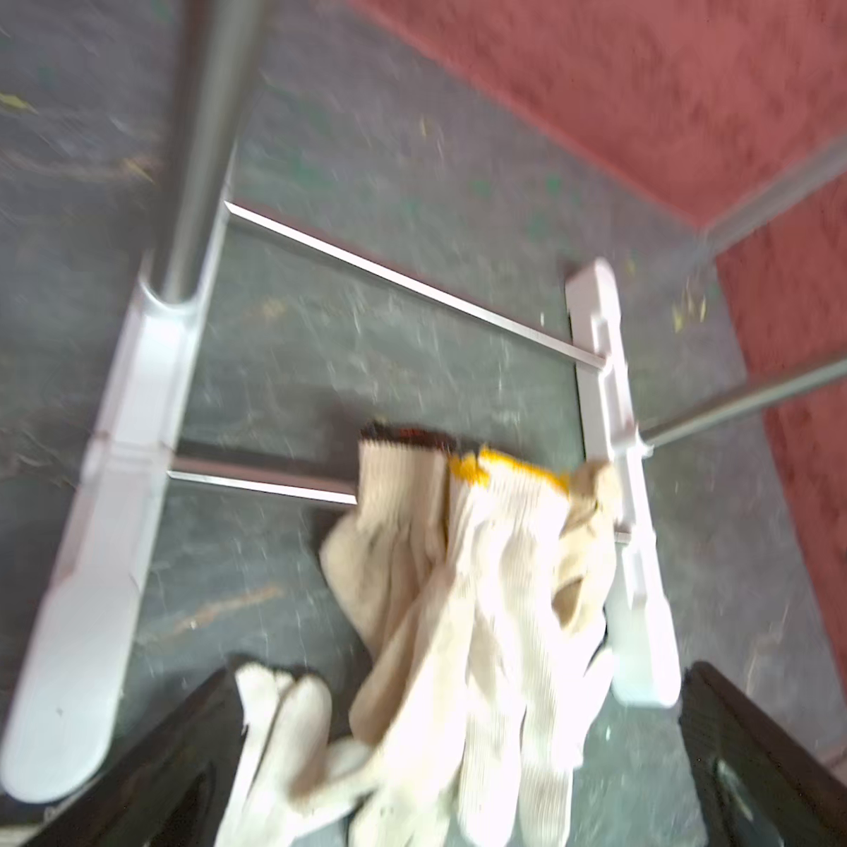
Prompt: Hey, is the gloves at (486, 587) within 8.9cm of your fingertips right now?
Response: No

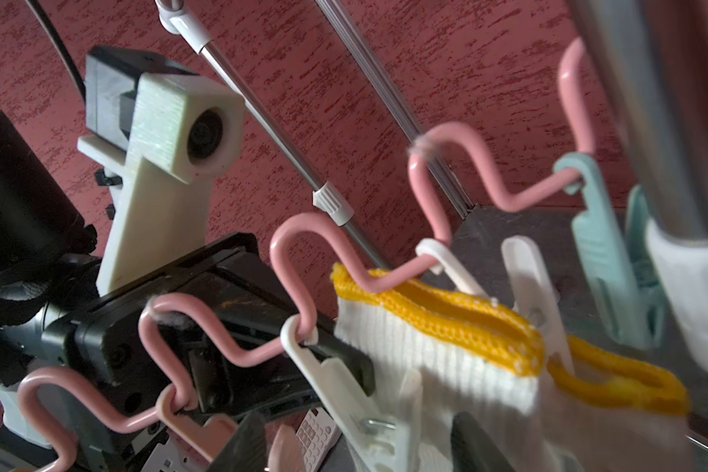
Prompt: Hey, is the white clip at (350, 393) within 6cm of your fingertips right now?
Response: Yes

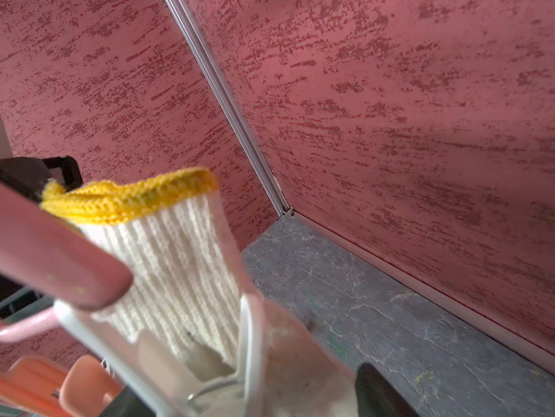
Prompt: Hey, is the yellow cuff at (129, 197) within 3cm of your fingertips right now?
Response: No

